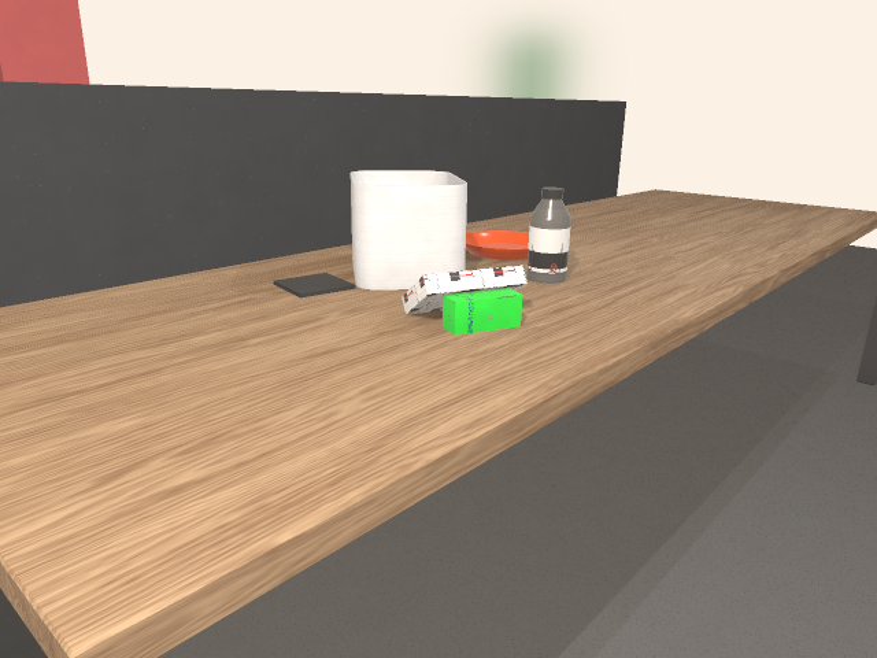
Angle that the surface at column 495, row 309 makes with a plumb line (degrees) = 0
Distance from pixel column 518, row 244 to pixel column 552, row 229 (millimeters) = 269
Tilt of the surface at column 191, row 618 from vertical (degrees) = 0
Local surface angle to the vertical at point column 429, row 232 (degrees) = 0
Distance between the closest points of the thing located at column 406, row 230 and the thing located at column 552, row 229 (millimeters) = 94
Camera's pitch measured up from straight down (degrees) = 71
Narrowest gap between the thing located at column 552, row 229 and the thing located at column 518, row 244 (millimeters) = 72
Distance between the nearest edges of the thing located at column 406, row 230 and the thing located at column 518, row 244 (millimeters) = 39
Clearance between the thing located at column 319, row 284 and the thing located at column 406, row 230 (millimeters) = 8
